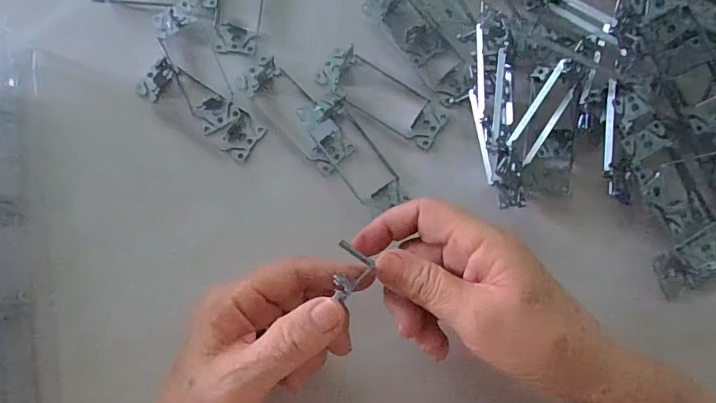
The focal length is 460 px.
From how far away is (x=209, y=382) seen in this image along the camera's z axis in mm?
232

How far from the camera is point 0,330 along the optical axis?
0.292 metres

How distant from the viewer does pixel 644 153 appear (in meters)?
0.318

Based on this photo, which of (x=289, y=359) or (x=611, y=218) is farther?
(x=611, y=218)

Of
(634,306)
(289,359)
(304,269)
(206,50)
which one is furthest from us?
(206,50)

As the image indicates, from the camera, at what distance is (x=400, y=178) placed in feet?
1.125

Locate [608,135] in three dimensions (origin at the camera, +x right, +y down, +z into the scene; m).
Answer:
(0.177, -0.046, 0.321)

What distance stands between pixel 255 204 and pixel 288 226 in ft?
0.101

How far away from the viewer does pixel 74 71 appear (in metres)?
0.357

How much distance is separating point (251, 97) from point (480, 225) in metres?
0.203

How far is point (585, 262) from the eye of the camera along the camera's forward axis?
335mm

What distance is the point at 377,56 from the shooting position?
359mm

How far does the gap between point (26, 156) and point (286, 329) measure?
10.09 inches

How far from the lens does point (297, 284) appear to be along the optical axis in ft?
0.875

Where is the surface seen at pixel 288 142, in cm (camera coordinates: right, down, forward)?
(-5.3, -4.5, 34.7)

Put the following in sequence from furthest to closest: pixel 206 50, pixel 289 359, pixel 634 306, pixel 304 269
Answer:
pixel 206 50 → pixel 634 306 → pixel 304 269 → pixel 289 359

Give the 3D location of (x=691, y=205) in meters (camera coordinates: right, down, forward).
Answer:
(0.240, 0.003, 0.329)

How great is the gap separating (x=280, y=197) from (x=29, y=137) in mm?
193

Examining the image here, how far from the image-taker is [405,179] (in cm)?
34.3

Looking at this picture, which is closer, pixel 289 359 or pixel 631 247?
pixel 289 359

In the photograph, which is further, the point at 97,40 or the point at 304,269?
the point at 97,40

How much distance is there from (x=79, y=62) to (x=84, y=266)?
0.160 m

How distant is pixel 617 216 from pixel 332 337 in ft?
0.750
